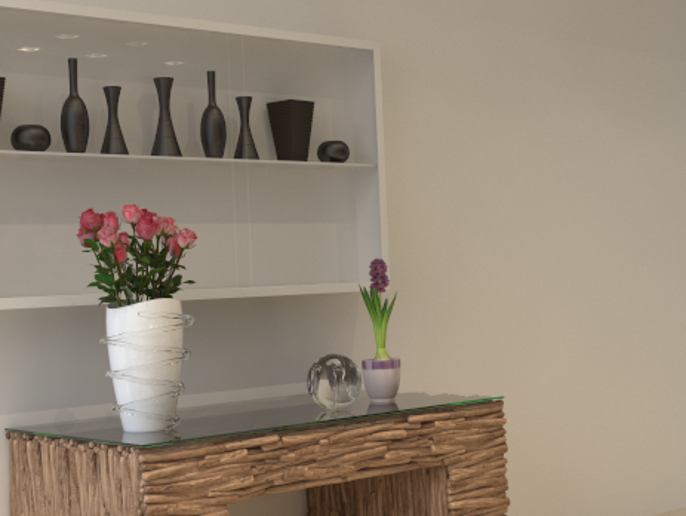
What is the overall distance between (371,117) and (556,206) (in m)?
1.29

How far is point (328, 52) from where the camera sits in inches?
185

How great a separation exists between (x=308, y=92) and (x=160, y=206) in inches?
29.6

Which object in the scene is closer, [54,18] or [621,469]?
[54,18]

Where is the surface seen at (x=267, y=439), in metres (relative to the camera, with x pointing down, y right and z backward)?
(0.51, -0.21, -3.69)

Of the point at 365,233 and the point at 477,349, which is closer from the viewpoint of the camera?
the point at 365,233

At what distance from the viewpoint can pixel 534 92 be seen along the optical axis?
5692mm

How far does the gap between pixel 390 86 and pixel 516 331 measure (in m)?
1.20

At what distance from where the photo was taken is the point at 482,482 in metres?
4.27

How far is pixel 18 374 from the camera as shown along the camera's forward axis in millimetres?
4060

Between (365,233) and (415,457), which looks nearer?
(415,457)

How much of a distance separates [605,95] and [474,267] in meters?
1.20

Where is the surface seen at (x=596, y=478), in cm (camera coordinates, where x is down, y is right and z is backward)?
(98, 113, -586)

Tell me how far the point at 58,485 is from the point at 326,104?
5.53 feet

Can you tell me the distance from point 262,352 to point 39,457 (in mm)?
1044

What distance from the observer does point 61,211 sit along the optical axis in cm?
399

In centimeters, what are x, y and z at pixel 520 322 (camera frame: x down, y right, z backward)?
(27, 76, -558)

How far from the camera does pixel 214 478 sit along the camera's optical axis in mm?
3577

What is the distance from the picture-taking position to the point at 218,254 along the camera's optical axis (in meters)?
4.36

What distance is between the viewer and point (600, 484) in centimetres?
588

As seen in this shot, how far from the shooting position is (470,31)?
5.44 m

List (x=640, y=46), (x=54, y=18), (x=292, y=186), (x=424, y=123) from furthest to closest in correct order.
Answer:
(x=640, y=46), (x=424, y=123), (x=292, y=186), (x=54, y=18)

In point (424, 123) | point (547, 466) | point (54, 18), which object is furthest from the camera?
point (547, 466)
